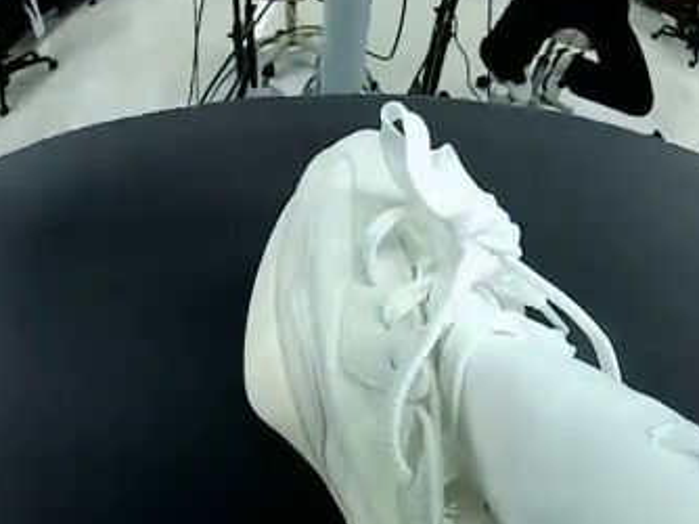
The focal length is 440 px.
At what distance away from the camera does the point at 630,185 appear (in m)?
0.39

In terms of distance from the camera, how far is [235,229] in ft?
1.11

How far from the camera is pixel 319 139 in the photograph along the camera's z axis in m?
0.40

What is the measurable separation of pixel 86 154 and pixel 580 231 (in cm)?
49.2

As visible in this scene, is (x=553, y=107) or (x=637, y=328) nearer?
(x=637, y=328)

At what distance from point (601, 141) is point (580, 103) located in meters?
1.75

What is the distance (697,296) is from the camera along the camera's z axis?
31.8cm

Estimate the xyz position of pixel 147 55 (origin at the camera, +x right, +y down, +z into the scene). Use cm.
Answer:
(-114.4, -120.3, 210.4)

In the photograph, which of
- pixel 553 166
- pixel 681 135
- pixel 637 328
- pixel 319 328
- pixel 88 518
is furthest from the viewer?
pixel 681 135

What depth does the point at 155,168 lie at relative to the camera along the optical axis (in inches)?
15.10

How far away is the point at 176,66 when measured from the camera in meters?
1.99

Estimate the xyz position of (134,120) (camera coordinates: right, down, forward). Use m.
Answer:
(-0.236, -0.166, 0.431)

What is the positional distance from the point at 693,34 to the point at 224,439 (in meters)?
4.47

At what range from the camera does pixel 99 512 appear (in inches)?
8.64

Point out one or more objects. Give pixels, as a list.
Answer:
- tongue (656, 522)

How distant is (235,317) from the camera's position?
0.969ft

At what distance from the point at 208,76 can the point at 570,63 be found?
156.5cm

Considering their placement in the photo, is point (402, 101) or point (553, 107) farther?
point (553, 107)
